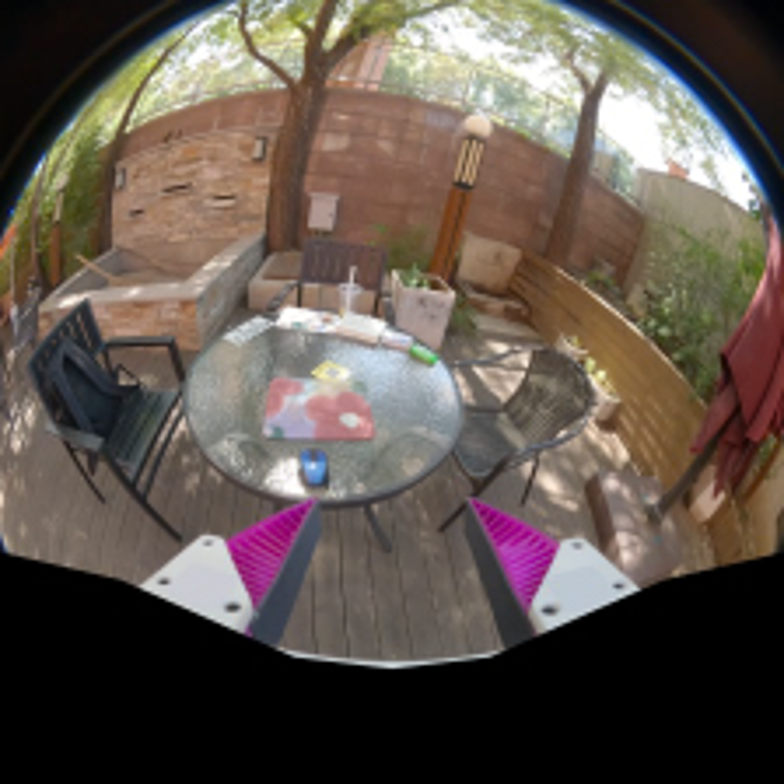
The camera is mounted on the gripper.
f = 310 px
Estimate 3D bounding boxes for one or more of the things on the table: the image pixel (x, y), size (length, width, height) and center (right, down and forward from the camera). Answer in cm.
- blue computer mouse: [313, 463]; [7.7, 4.8, 3.8]; [-15.5, 15.2, 58.2] cm

